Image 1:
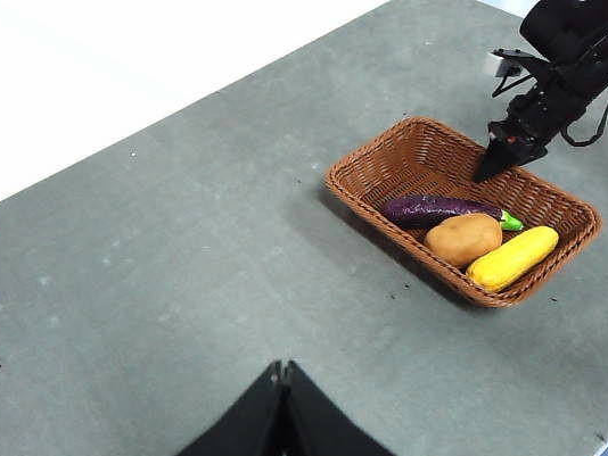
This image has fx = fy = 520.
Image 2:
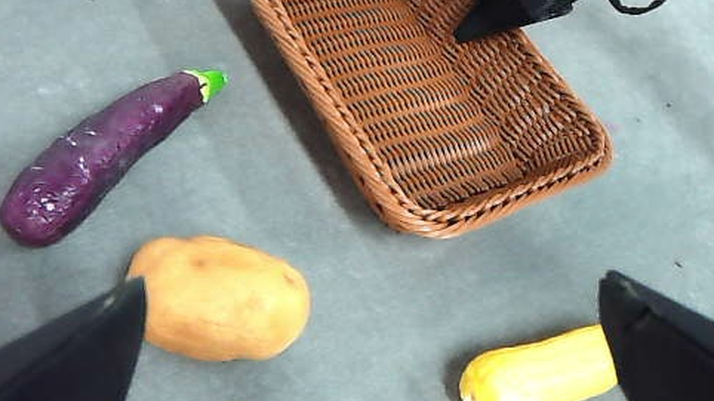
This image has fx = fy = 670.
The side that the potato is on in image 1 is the right.
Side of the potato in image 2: left.
